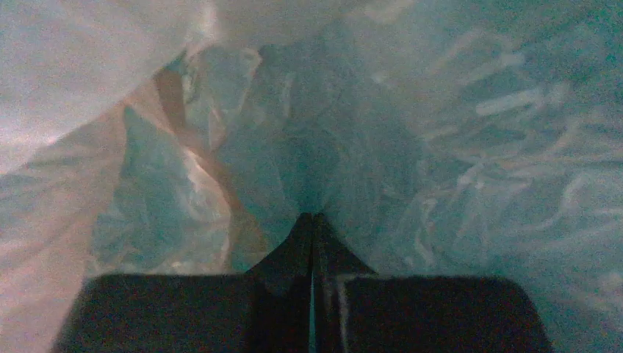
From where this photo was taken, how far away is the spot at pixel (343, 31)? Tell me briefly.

From where the picture was taken, the spot at pixel (343, 31) is about 5.1 in away.

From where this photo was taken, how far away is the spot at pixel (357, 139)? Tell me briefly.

From where the picture was taken, the spot at pixel (357, 139) is about 5.2 in away.

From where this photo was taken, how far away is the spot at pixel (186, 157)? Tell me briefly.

From where the picture was taken, the spot at pixel (186, 157) is about 5.7 in away.

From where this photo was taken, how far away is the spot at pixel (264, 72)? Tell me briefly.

From where the picture was taken, the spot at pixel (264, 72) is about 5.5 in away.

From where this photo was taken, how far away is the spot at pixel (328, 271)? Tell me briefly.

From where the picture was taken, the spot at pixel (328, 271) is about 3.1 in away.

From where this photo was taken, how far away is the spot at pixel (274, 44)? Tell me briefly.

From where the picture was taken, the spot at pixel (274, 44) is about 5.5 in away.

